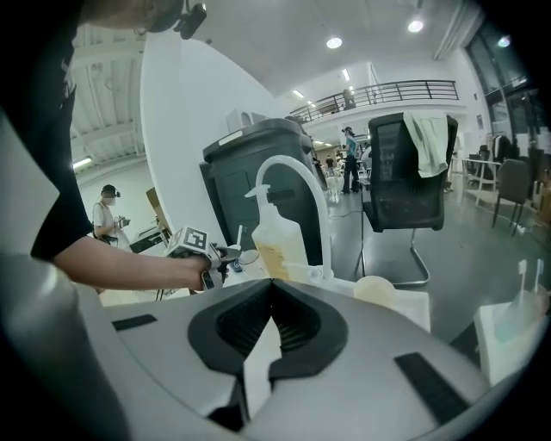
Q: Check whether the distance from the camera to the point at (386, 219) is below 400 millimetres. True or false?
A: false
Q: Under 10000 millimetres from the camera, the point at (306, 125)? True or false?
A: true
Q: Depth estimate for the point at (359, 126), please. Use mm. A rough figure will do. Just the number.
A: 3828
Q: What is the depth value of the point at (362, 293) (mm)? A rough figure will do. Just the number.
A: 197
Q: How far is the point at (386, 219) located from the point at (195, 155) (mm)? A rough figure will do. Just the number.
A: 1110
Q: The point at (373, 148) is how far from the camera (mm)? A rough figure will do. Just the number.
A: 493
Q: Estimate how far from the lens the point at (195, 155) is. Use mm. A rough figure will do. Just the number.
A: 607
